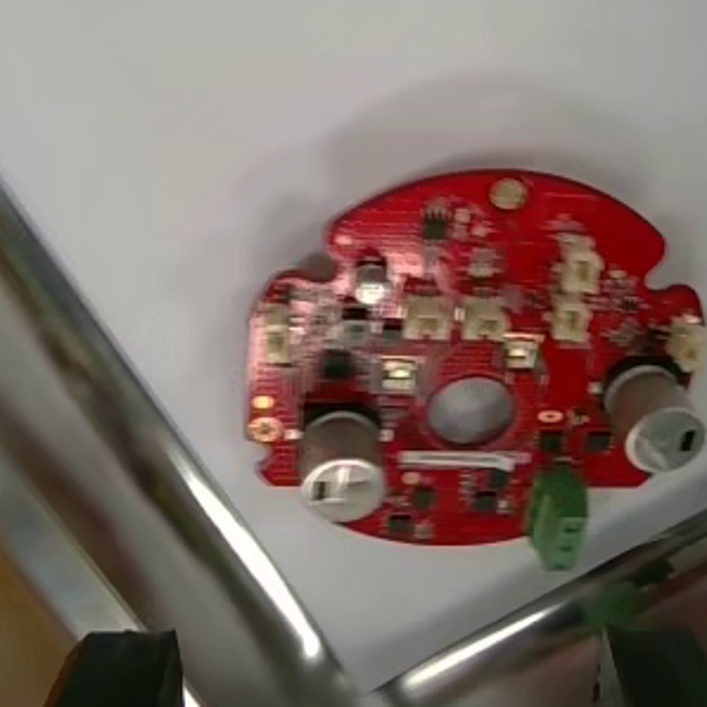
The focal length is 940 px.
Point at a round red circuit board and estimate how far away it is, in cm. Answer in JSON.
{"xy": [473, 366], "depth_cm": 18.5}
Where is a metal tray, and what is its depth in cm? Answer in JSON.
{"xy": [112, 432], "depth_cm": 18.3}
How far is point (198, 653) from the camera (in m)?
0.19
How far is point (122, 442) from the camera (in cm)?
18.5
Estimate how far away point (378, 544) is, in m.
0.21
